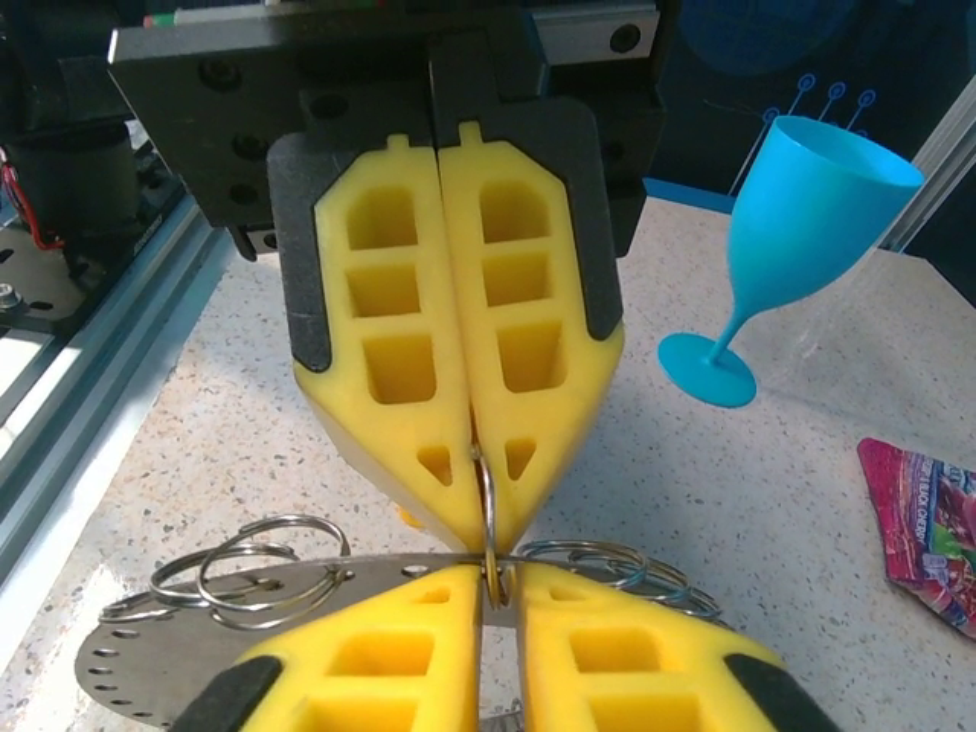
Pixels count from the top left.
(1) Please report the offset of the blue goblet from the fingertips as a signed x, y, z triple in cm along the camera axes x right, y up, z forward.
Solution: (16.7, 12.6, 20.5)
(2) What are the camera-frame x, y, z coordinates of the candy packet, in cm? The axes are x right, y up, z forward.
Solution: (25.1, -7.2, 34.2)
